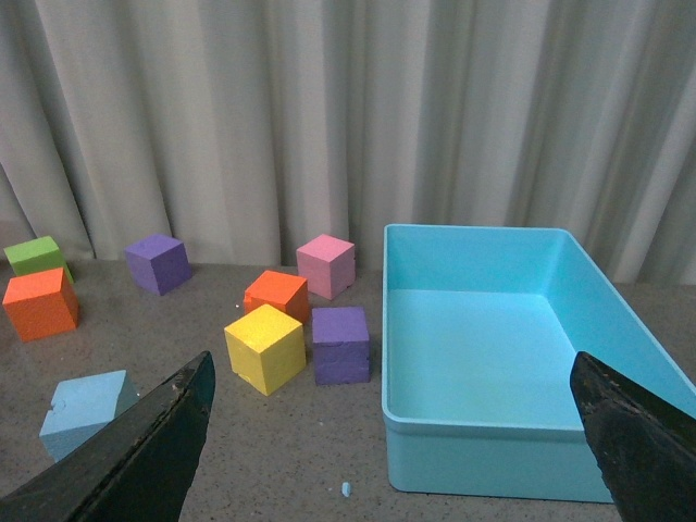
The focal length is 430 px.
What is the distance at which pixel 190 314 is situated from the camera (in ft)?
1.908

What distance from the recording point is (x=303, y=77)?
55.7cm

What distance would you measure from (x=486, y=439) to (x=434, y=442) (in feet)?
0.121

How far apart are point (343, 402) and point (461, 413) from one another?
0.120 m

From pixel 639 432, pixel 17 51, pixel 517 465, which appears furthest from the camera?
pixel 17 51

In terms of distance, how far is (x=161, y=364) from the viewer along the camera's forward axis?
49.9 centimetres

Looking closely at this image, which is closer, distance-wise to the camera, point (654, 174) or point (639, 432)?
point (639, 432)

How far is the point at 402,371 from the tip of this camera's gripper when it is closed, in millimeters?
397

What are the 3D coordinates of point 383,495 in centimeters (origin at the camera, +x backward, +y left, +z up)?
(-35.9, -2.9, -19.1)

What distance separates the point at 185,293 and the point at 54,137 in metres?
0.301

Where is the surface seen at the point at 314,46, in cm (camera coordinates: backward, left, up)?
(-53.0, 4.2, 27.1)

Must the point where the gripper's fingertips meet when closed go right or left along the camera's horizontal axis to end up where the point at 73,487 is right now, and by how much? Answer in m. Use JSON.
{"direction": "left", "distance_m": 0.047}

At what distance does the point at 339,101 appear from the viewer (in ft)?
1.881

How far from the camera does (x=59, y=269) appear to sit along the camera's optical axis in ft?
1.858

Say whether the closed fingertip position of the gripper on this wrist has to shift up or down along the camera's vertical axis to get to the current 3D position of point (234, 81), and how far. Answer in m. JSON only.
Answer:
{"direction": "up", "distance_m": 0.264}

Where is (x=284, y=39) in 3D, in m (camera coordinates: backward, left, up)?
(-0.563, 0.084, 0.297)

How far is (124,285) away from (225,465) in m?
0.377

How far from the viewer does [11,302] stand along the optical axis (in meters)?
0.503

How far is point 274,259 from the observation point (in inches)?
28.12

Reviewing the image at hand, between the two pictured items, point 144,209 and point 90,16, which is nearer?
point 90,16

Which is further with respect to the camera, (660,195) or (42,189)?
(42,189)

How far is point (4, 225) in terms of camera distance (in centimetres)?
67.8

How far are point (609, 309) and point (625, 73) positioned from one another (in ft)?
1.001

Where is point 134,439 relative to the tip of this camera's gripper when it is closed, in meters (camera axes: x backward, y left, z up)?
(0.030, 0.043, -0.006)

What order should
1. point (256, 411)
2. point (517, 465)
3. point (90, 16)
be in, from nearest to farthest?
point (517, 465) < point (256, 411) < point (90, 16)

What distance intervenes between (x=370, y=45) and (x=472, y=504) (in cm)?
54.3

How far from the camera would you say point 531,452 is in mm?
312
